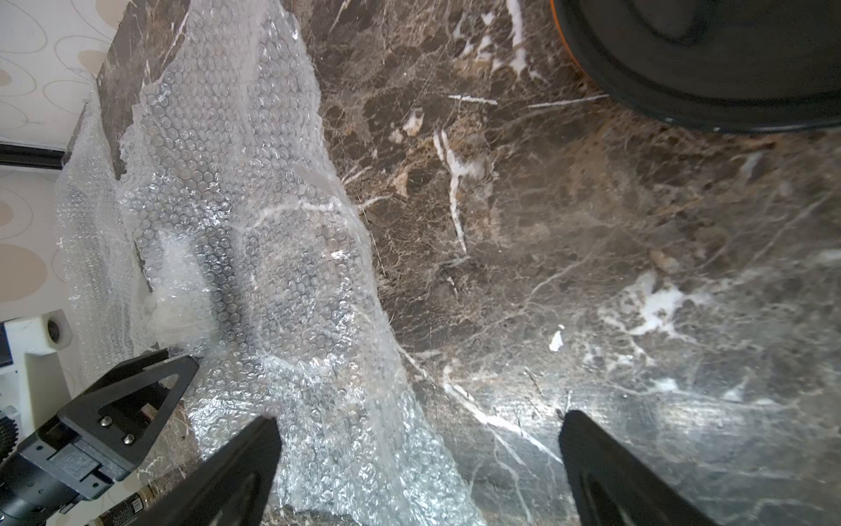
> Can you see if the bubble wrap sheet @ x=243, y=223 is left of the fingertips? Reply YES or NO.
YES
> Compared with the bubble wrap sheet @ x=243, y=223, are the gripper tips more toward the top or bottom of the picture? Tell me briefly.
The gripper tips are nearer the bottom of the picture than the bubble wrap sheet @ x=243, y=223.
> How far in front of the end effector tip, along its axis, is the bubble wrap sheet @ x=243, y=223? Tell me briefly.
8 inches more.
